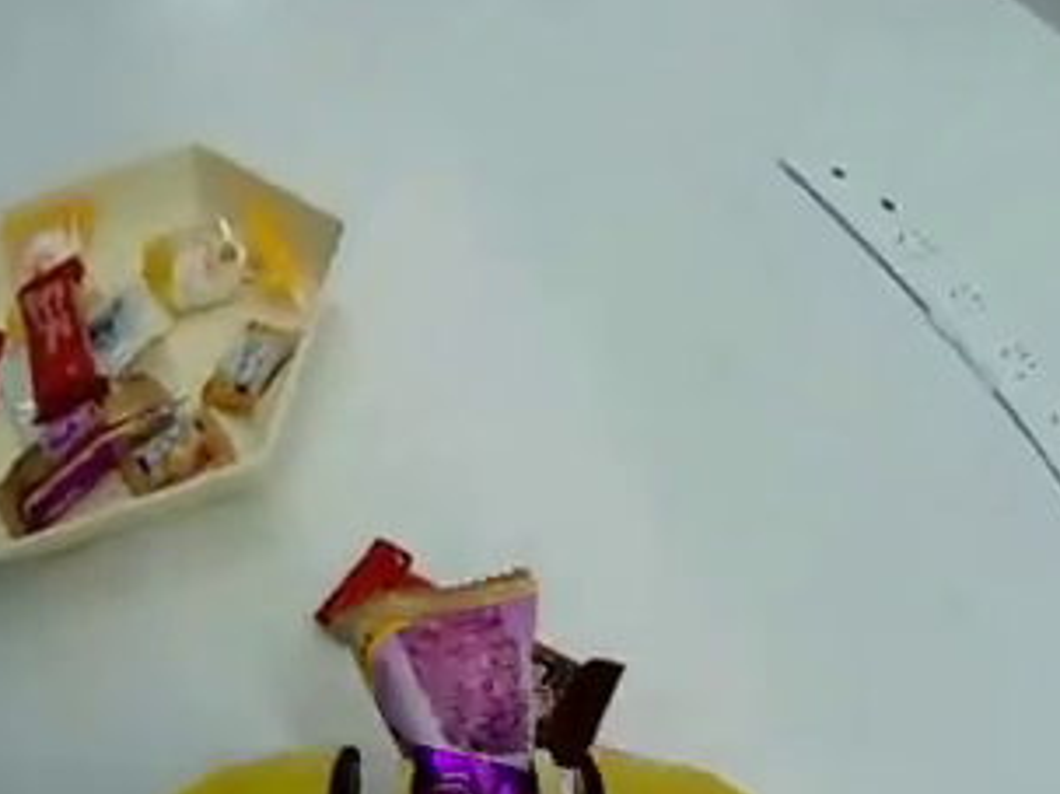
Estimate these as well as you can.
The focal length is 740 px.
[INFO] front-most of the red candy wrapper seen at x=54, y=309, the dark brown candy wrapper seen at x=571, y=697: The dark brown candy wrapper.
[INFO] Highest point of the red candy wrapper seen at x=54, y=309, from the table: 33 mm.
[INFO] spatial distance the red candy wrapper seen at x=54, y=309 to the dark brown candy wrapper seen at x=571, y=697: 258 mm.
